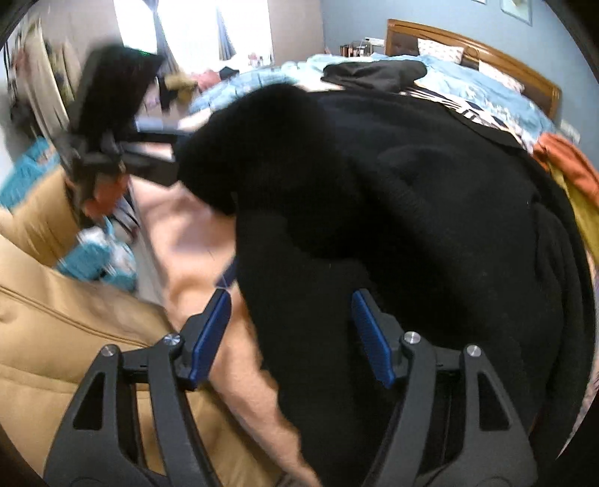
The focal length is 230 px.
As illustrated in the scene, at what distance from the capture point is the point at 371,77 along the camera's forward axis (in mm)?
420

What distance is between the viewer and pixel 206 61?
5.870ft

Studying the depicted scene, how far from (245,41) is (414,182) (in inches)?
104.23

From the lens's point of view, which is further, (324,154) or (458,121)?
(458,121)

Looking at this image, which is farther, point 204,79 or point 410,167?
point 204,79

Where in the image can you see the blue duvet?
[468,84]

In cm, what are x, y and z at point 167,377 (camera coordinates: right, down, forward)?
(-3.9, 4.5, 5.5)

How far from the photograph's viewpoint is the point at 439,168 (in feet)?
0.649

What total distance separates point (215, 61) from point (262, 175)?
2621 mm

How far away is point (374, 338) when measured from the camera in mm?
84

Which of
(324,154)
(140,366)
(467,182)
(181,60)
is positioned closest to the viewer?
(140,366)

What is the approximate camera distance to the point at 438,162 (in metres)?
0.202

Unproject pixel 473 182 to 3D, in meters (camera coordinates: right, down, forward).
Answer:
(0.194, -0.057, 0.183)

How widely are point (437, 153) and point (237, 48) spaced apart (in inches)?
102.92

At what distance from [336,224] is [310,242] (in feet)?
0.061

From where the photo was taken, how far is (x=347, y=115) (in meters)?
0.274

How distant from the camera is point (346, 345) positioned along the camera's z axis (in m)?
0.112

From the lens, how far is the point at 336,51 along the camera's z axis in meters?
2.109
